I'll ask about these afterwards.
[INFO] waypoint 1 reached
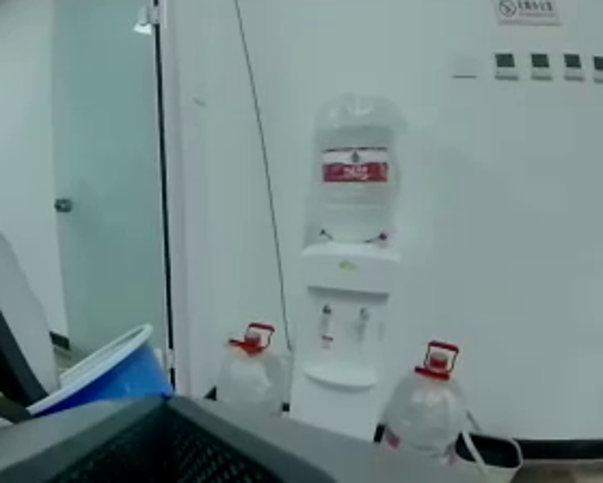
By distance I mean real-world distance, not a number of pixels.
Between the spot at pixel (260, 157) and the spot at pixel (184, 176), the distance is 32 cm.
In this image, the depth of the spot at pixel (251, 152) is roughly 133 cm.
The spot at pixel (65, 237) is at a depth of 143 cm.
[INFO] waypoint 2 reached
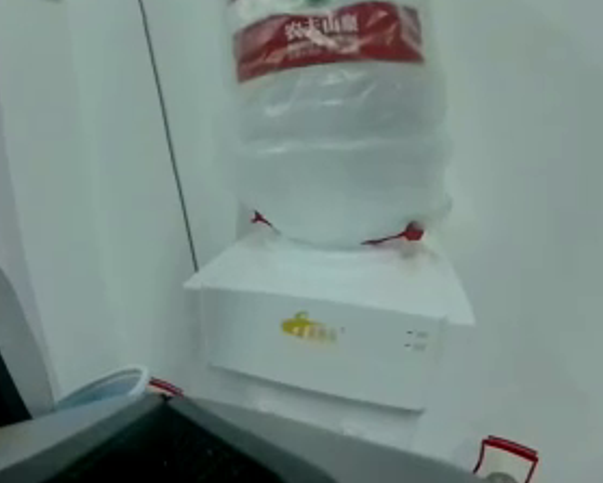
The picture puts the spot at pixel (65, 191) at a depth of 61 cm.
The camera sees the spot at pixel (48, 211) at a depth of 57 cm.
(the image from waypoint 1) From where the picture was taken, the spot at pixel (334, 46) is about 122 cm away.
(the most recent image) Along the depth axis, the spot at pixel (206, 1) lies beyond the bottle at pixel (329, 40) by 23 cm.
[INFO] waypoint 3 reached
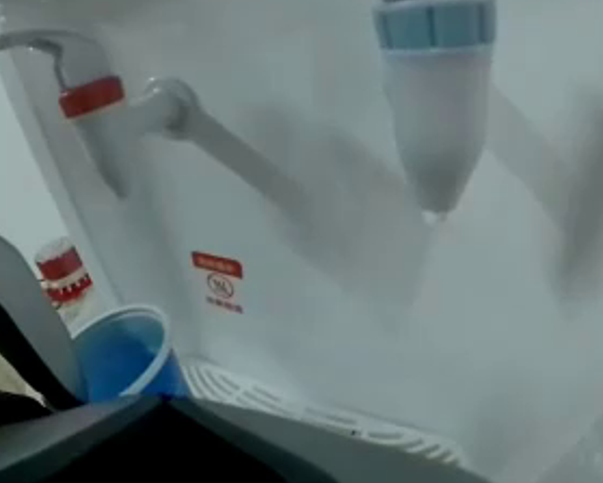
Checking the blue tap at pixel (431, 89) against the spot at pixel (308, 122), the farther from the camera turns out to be the spot at pixel (308, 122).
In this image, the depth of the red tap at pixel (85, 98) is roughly 9 cm.
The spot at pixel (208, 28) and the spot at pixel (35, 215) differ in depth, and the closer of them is the spot at pixel (208, 28).
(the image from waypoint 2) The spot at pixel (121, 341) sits 79 cm from the camera.
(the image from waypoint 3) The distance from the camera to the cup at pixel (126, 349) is 15 cm.
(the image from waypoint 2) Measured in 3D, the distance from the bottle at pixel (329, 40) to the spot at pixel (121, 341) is 86 cm.
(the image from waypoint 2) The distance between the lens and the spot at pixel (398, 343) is 31 cm.
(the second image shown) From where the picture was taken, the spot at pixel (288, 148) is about 34 cm away.
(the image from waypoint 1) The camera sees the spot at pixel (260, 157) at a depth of 132 cm.
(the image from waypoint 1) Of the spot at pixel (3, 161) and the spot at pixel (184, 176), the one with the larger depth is the spot at pixel (3, 161).
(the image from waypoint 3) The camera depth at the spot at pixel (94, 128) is 10 cm.
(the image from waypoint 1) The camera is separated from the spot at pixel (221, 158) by 136 cm.
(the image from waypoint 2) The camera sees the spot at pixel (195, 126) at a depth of 58 cm.
